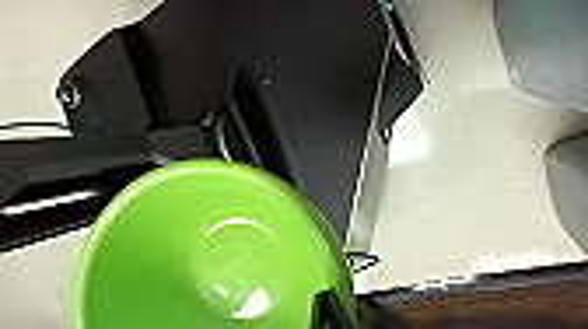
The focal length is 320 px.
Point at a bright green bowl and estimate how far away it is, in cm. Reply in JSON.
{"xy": [211, 257], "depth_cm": 18.0}
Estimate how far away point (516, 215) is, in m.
0.645
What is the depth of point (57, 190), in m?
0.281
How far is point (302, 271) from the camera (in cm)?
16.6
